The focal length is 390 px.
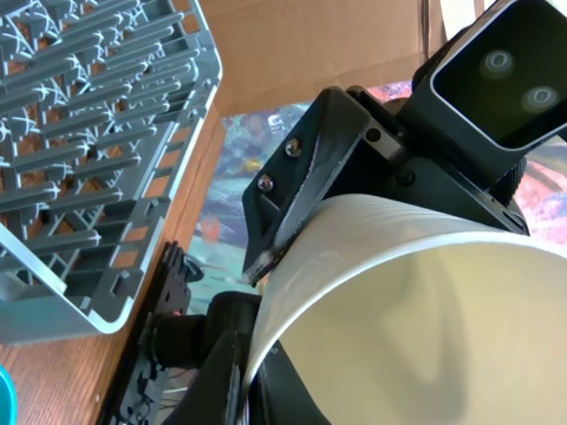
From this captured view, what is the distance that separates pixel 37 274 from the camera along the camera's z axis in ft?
0.750

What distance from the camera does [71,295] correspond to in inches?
12.74

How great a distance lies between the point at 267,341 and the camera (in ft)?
0.236

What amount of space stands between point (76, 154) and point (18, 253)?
12.4 cm

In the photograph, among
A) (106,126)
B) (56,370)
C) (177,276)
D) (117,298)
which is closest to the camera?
(117,298)

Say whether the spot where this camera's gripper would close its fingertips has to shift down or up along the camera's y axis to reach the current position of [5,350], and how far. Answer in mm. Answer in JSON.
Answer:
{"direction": "down", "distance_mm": 82}

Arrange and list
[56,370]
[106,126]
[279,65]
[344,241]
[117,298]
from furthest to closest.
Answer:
[279,65] > [106,126] > [56,370] > [117,298] > [344,241]

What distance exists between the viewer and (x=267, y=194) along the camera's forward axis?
0.160 m

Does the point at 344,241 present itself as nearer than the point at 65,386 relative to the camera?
Yes

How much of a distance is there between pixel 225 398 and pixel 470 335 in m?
0.093

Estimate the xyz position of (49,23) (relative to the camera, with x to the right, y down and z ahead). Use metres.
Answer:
(-0.230, -0.187, 0.355)

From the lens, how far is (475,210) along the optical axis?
0.503 ft

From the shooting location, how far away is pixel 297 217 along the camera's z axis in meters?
0.118

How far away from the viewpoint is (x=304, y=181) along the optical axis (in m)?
0.125

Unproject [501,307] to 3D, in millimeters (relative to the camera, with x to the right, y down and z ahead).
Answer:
(63, 28, 117)

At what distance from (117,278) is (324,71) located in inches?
23.83

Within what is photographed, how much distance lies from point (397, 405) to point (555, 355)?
48 mm

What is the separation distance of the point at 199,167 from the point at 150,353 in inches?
14.63

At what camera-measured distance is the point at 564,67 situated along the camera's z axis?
4.95 inches

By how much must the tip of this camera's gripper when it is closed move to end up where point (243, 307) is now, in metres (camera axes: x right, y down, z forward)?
(-0.034, 0.071, 0.325)

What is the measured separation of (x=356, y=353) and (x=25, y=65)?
1.315 ft

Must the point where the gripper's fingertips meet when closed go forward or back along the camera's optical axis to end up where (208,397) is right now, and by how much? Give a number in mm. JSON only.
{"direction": "back", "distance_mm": 34}

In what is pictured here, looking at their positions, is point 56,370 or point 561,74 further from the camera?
point 56,370

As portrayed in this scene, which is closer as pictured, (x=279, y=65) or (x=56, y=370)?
(x=56, y=370)

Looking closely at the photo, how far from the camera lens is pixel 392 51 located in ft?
2.456

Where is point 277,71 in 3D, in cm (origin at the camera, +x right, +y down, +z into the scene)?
(-1.5, -28.5, 77.8)

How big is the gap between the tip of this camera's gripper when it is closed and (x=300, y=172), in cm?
6.1
